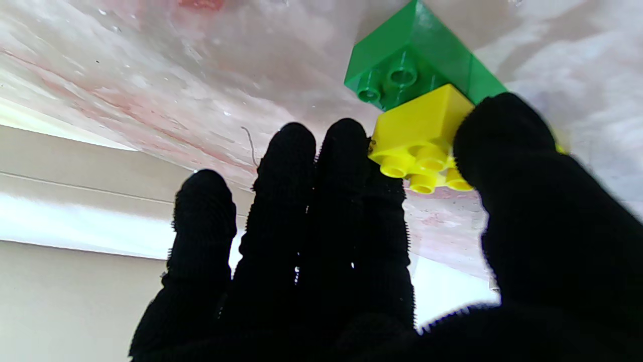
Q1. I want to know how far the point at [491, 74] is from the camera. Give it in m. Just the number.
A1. 0.109

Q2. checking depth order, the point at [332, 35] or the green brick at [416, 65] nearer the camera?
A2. green brick at [416, 65]

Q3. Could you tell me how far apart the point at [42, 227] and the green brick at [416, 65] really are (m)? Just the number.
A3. 0.446

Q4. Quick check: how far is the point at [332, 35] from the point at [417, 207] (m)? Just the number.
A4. 0.249

